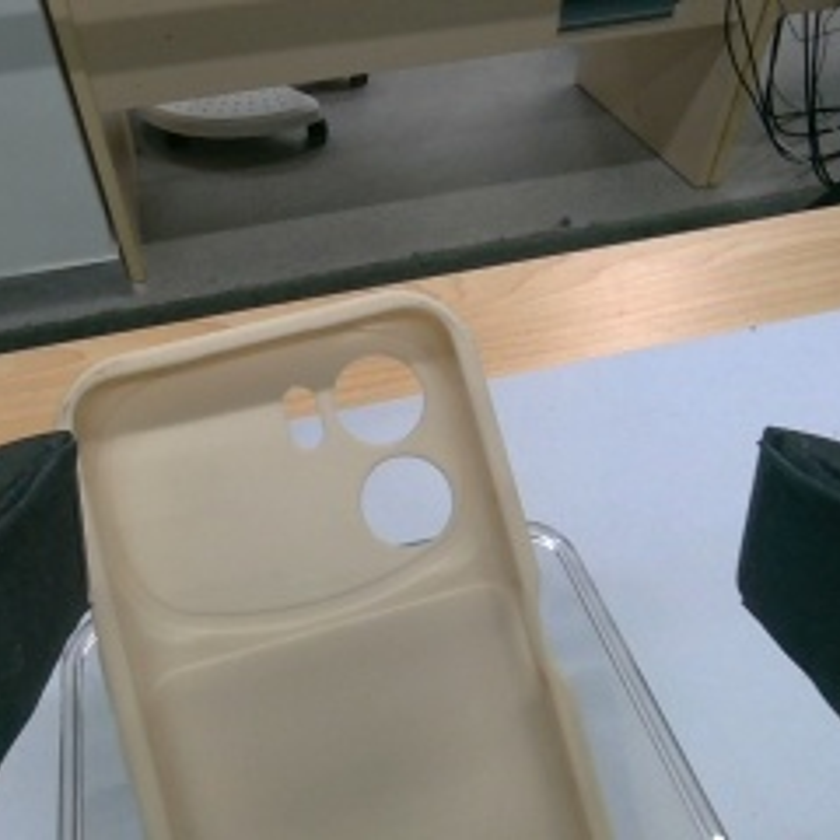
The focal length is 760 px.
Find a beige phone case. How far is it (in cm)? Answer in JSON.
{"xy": [323, 593], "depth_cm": 14.9}
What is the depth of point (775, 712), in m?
0.198
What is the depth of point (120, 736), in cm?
13.6
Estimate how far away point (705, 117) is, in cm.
152.3
